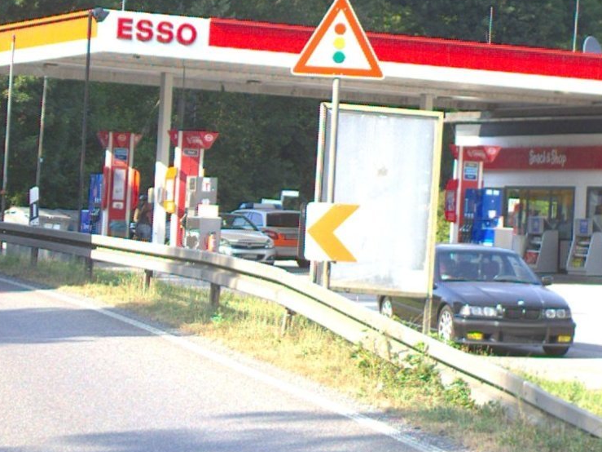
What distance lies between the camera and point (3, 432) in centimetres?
1655

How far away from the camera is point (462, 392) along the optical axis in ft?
61.3

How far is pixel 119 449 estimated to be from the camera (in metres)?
15.5

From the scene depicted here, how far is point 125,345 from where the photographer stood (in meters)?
24.5

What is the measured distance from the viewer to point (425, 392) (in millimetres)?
18828

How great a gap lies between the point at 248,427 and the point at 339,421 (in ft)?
2.30

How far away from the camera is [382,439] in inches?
632

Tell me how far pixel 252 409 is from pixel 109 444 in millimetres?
2449

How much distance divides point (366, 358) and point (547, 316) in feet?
44.6

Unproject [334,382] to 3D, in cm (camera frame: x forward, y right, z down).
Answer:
(2026, 24, 113)

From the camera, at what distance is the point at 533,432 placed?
52.5ft

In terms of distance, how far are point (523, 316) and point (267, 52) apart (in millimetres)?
27414

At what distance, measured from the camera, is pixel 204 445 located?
1589 cm

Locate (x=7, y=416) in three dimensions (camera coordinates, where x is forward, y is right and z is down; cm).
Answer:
(1771, -187, 120)

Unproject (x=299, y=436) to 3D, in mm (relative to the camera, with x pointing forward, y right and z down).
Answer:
(16323, -9, 1221)

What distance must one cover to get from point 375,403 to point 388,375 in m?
1.90

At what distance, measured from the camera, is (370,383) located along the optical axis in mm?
19556
